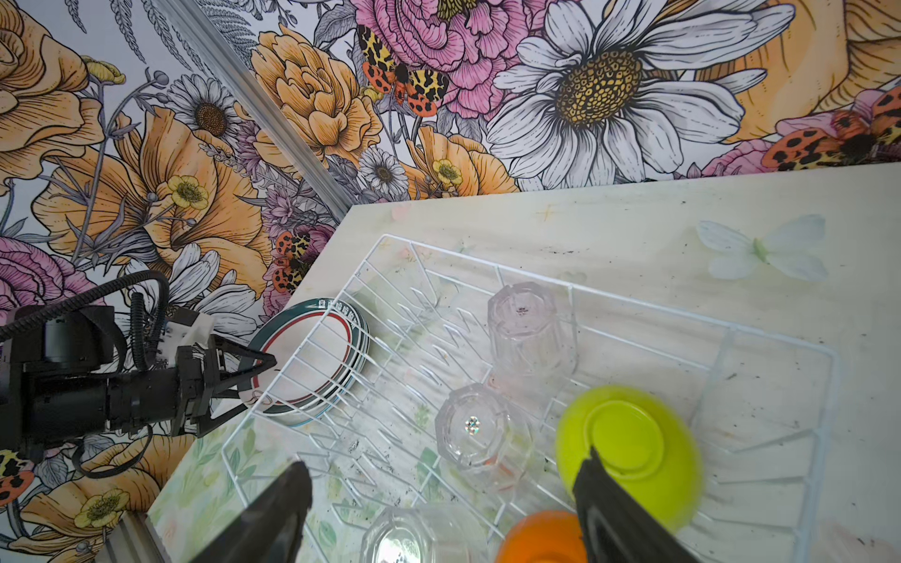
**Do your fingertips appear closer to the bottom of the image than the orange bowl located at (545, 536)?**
no

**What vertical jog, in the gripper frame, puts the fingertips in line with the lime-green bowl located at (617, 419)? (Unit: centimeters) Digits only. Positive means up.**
-9.9

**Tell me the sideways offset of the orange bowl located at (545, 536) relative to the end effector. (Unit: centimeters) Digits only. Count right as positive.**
+8.0

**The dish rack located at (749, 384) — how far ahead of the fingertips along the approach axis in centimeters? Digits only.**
15.6

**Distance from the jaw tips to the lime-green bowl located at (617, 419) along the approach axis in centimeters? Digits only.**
11.4

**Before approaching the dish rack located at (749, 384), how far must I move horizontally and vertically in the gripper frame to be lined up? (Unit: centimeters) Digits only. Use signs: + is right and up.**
[+28.0, -10.4]

